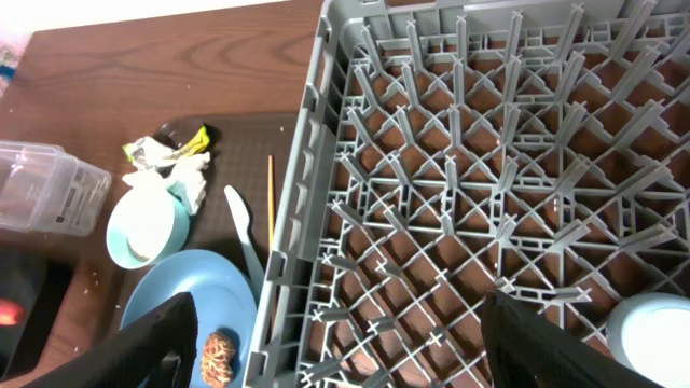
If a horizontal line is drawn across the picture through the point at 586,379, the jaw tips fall above it.
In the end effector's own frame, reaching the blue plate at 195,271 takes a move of 0.193 m left, 0.212 m down and 0.299 m forward.
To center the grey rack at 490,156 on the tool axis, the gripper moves 0.164 m right and 0.055 m down.
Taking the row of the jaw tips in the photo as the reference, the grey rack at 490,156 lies above it.
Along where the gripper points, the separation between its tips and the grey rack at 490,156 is 0.302 m.
